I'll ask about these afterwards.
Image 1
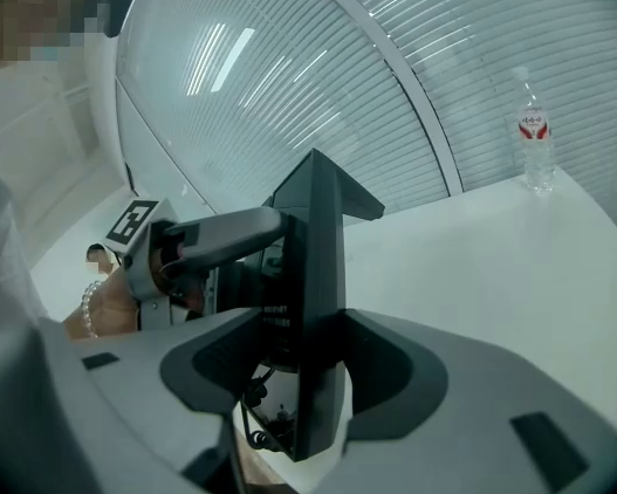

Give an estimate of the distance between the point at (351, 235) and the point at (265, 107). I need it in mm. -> 486 millimeters
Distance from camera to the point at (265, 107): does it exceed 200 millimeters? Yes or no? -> yes
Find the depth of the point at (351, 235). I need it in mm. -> 539 millimeters
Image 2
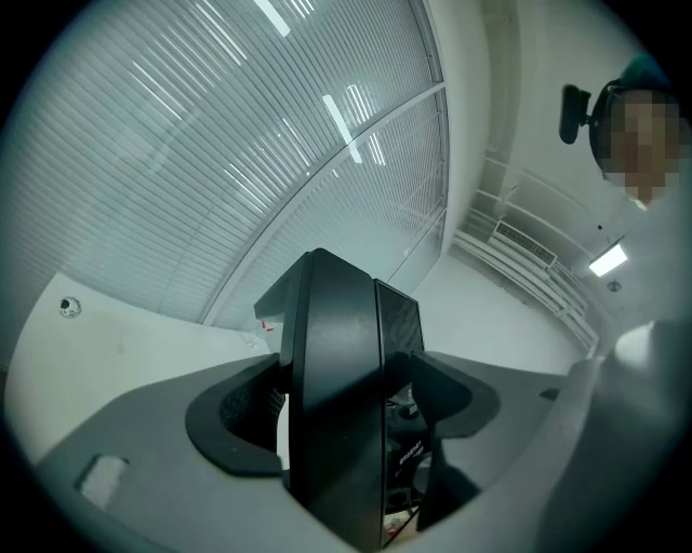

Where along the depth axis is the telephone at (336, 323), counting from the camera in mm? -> 96 millimeters
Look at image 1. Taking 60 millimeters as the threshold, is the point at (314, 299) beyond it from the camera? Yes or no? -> yes
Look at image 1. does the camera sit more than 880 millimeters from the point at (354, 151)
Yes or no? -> no
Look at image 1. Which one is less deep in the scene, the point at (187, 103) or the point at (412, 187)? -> the point at (412, 187)
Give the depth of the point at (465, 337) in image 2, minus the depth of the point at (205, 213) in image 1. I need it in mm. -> 829 millimeters
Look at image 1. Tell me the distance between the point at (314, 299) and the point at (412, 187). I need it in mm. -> 479 millimeters
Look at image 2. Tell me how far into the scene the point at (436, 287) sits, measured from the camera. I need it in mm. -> 2285 millimeters
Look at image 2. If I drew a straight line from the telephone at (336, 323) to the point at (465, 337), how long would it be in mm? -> 2576 millimeters
